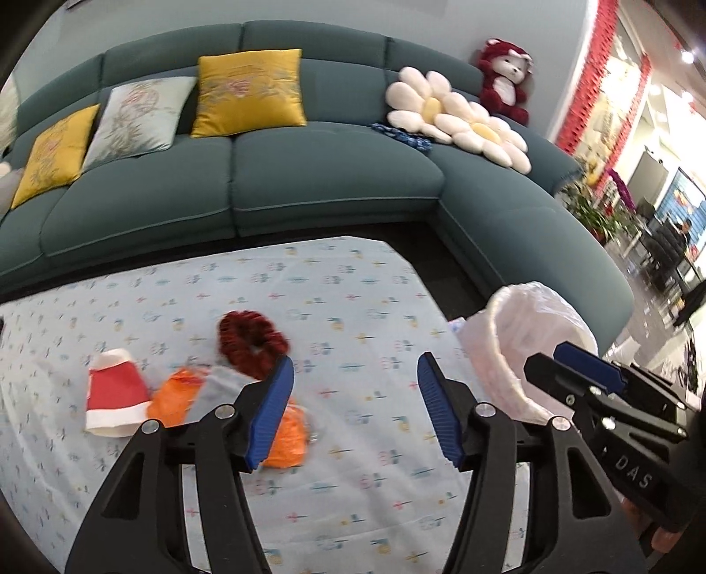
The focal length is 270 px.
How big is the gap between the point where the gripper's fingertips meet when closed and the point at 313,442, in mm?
152

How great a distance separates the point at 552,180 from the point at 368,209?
1.088 metres

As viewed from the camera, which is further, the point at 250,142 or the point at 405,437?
the point at 250,142

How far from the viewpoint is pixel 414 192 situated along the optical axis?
0.841m

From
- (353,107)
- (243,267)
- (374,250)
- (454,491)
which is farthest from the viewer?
(353,107)

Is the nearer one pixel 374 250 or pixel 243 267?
pixel 243 267

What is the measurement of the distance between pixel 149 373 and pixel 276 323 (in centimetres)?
16.7

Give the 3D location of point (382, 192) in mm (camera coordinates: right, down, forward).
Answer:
(90, -293, 801)

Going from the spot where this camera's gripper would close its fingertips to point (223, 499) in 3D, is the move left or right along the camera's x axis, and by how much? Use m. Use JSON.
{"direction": "left", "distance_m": 0.030}

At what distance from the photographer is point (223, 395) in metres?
0.198

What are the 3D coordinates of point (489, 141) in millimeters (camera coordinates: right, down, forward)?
(649, -695, 1045)

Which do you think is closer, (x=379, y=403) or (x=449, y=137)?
(x=379, y=403)

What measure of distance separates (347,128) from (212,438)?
111.2 cm

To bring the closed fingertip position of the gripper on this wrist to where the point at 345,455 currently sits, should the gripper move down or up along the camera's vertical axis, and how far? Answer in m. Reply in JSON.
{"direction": "down", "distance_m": 0.124}

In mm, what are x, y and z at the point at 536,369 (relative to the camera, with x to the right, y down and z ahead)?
(104, 47, 125)

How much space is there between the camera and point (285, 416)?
8.52 inches

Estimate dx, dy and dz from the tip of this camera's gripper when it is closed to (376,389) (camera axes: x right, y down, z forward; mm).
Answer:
(25, 73, 144)

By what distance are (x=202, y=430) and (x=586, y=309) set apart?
78.0 cm

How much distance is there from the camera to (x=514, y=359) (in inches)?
18.40

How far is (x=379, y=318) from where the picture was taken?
1.110 feet

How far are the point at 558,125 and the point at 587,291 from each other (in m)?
1.351

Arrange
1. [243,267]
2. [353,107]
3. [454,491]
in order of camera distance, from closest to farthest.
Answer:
[454,491]
[243,267]
[353,107]

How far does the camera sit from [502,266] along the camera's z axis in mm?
669

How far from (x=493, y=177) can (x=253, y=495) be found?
1.107 meters

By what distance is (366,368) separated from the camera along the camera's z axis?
289 mm

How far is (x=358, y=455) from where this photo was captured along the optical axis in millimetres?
224

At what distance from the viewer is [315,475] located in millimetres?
204
